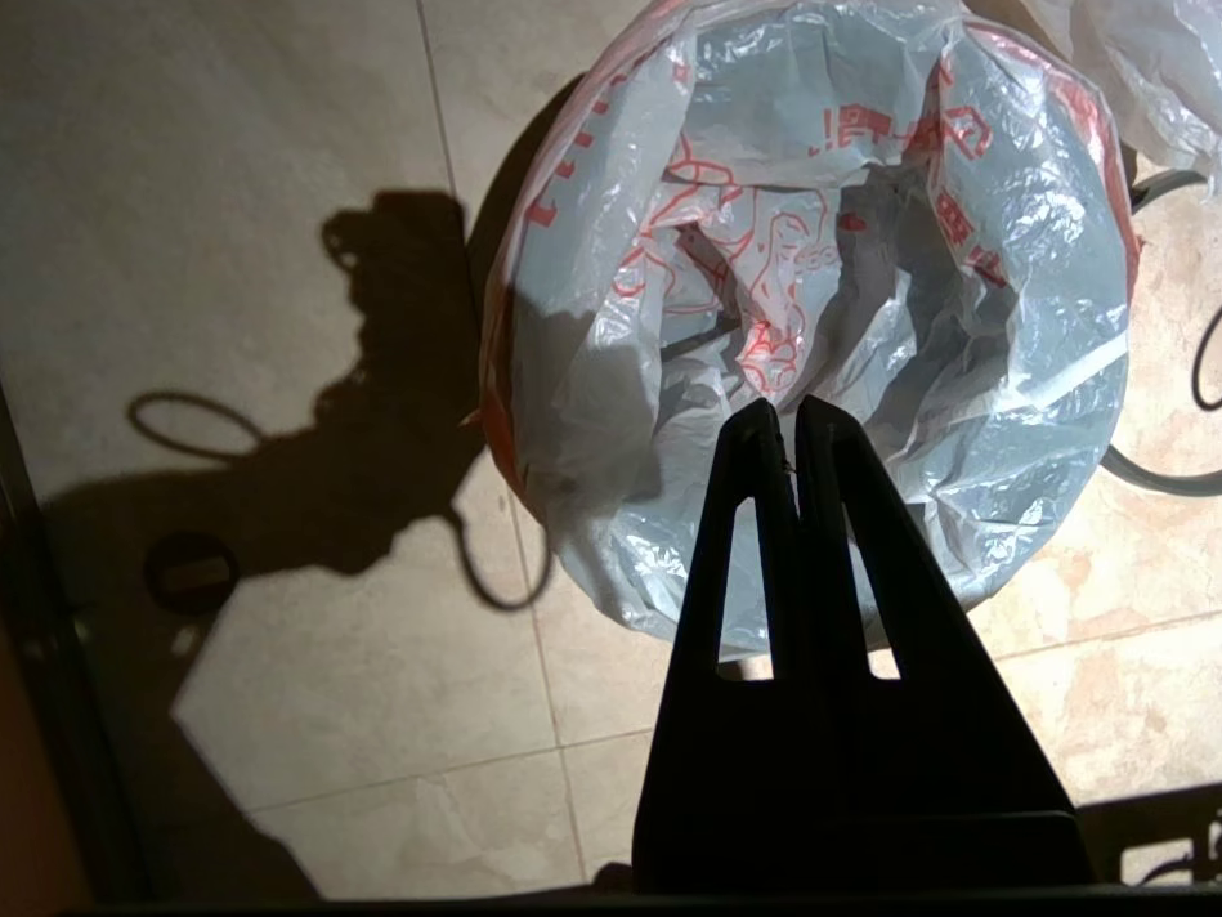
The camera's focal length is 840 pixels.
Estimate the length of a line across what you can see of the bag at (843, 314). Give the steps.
Real size ~ 25.7 cm
Opposite edges: (486, 314), (1124, 314)
Size in pixels = 1124 - 486 = 638 px
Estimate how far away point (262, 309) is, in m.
0.553
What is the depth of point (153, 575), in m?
0.574
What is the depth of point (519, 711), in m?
0.628
